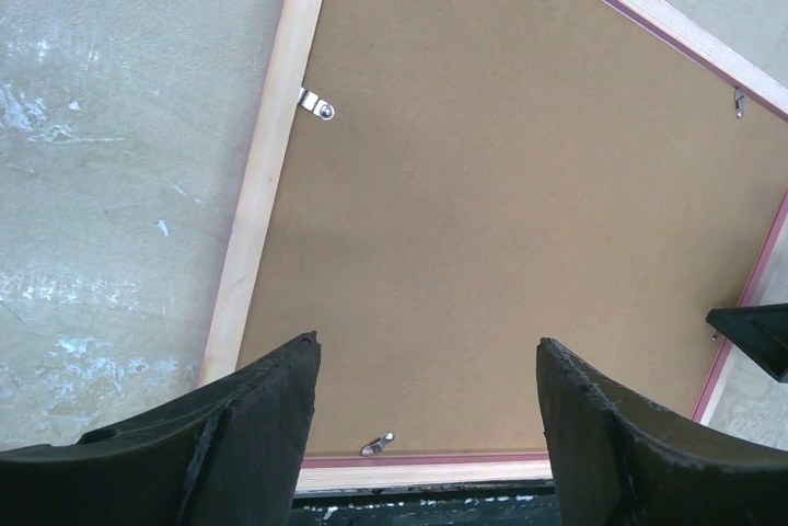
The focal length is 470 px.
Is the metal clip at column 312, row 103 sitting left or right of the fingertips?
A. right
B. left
B. left
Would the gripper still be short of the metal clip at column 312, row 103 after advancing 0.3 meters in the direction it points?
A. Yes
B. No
B. No
